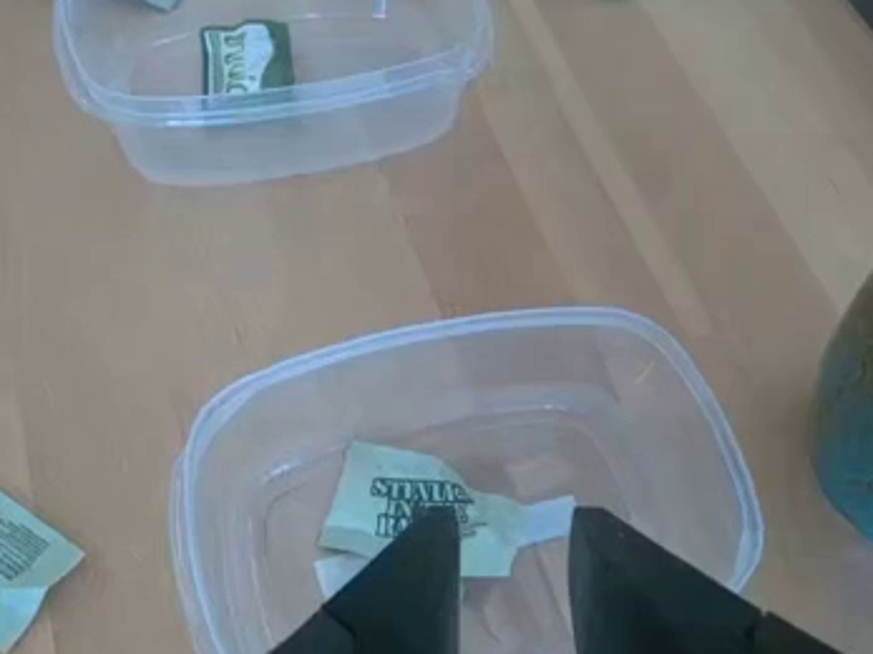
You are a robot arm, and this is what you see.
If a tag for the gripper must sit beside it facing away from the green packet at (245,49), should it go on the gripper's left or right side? right
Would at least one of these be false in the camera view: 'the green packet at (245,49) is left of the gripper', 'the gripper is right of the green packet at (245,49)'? no
